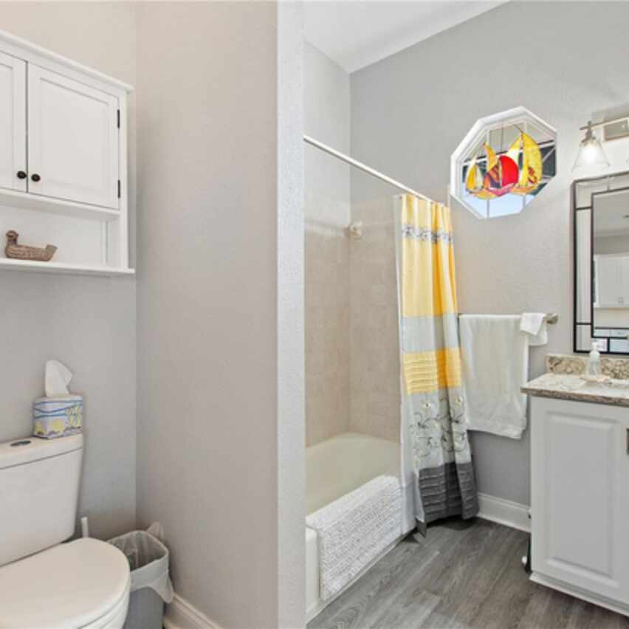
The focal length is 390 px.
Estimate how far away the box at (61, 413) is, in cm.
146.4
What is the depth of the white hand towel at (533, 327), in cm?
212.9
